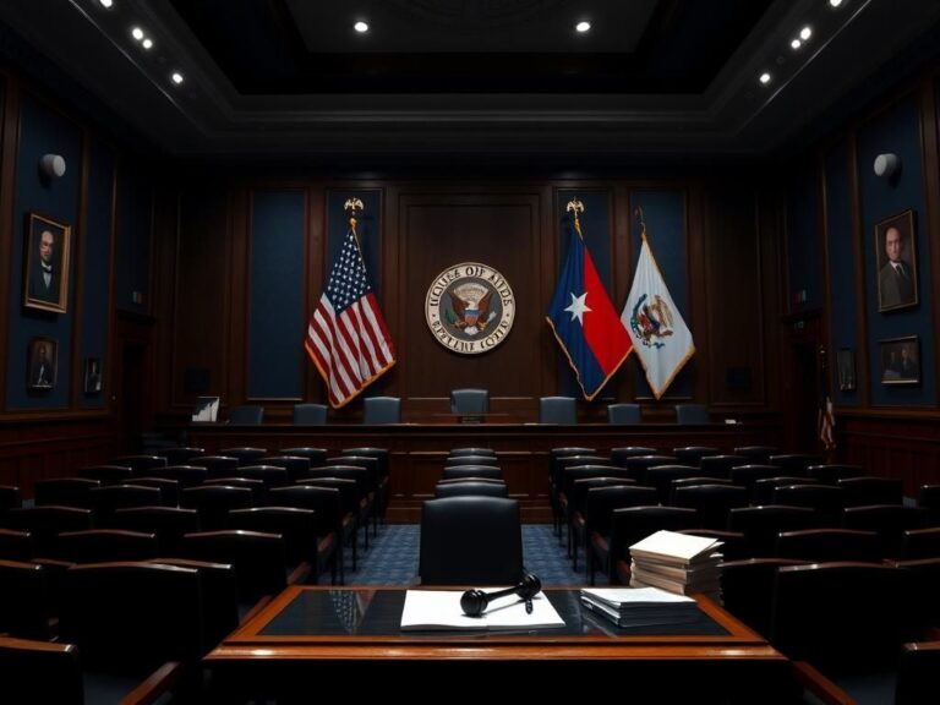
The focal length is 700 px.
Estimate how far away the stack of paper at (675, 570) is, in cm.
193.8
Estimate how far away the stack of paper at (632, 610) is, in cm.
167.2
